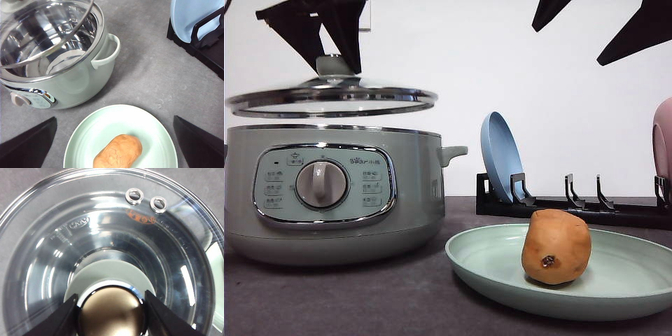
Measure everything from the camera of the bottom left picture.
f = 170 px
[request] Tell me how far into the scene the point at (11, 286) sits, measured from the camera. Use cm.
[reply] Depth: 18.8 centimeters.
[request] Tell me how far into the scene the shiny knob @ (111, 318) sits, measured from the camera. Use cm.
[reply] Depth: 10.4 centimeters.
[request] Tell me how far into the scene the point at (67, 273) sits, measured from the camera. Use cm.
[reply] Depth: 27.3 centimeters.
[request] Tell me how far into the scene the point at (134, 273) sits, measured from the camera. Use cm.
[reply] Depth: 13.3 centimeters.
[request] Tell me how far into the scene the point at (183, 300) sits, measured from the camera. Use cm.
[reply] Depth: 22.2 centimeters.
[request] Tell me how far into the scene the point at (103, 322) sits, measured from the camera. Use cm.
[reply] Depth: 10.4 centimeters.
